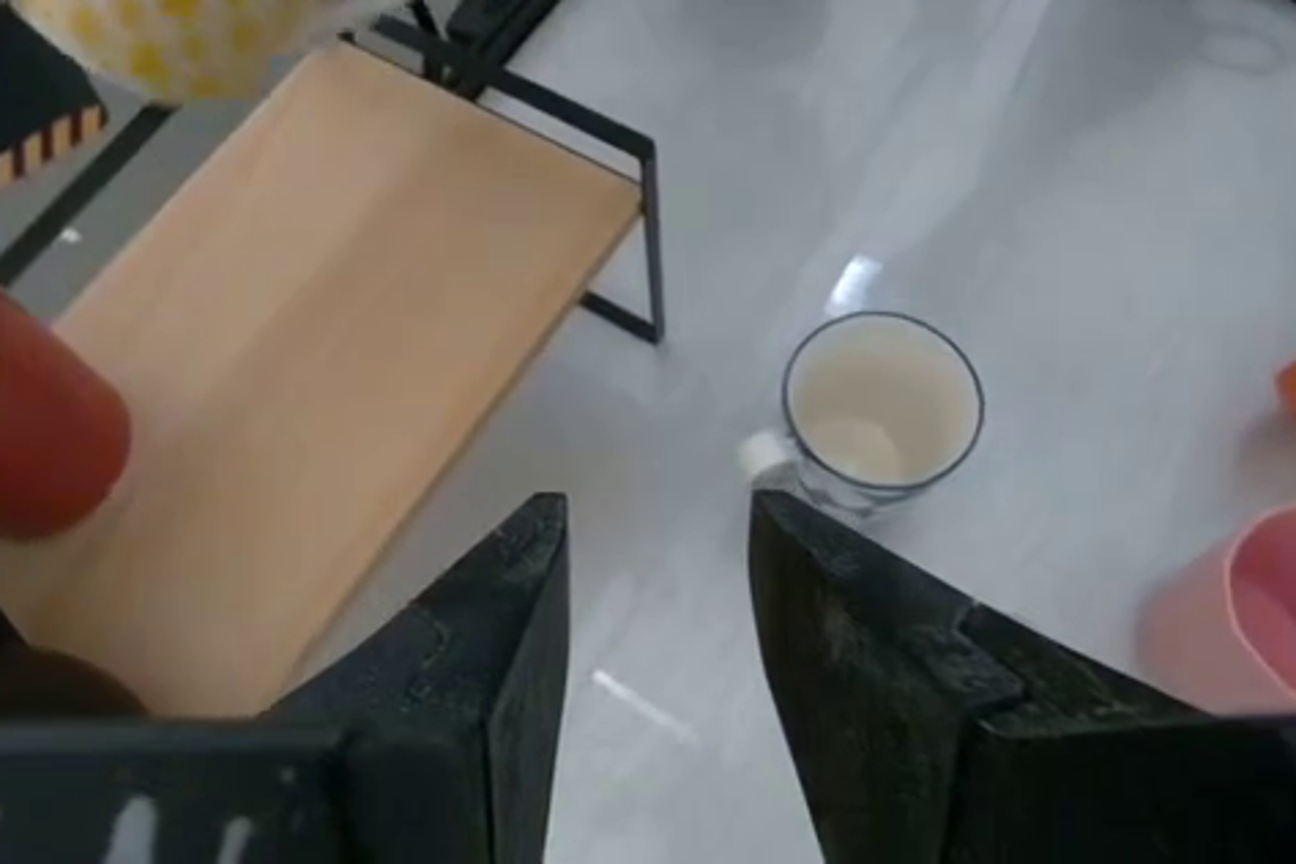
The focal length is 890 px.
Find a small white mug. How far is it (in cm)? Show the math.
Location: (884, 389)
Edge pixels: (786, 371), (955, 468)
Size in the image = sqrt((955 - 786)^2 + (468 - 371)^2) = 195 px
Real size ≈ 8.1 cm
Distance from the camera = focal length * real size / size in the image = 890 * 8.1 / 195 = 37.0 cm
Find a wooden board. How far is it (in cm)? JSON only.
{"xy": [318, 318], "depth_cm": 38.2}
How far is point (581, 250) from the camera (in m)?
0.38
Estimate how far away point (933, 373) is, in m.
0.39
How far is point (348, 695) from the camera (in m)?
0.06
